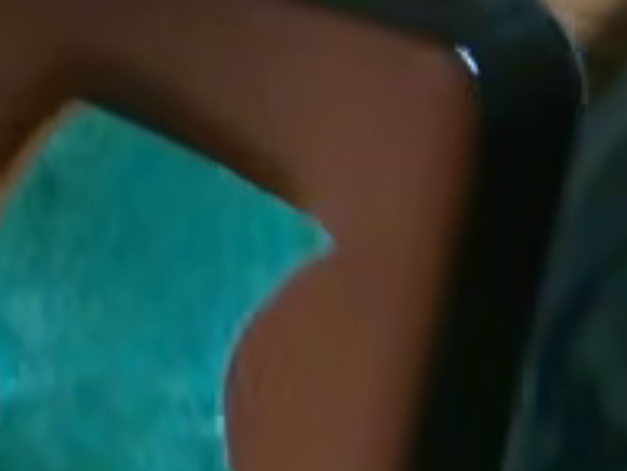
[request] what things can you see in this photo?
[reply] a teal piece with a curved edge, a brown surface and a dark, rounded border around it.
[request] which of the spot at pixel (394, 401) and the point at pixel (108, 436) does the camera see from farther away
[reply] the spot at pixel (394, 401)
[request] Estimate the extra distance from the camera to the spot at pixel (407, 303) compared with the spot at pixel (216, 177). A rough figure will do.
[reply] 50 millimeters
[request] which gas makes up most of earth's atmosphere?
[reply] nitrogen
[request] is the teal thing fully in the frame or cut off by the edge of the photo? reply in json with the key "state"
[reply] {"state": "cut off"}
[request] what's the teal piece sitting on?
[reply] it's on a plain brown surface with a dark raised-looking border.
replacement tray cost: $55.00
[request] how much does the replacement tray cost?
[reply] the replacement tray costs $55.00.
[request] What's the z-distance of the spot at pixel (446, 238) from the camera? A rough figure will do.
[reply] 291 millimeters
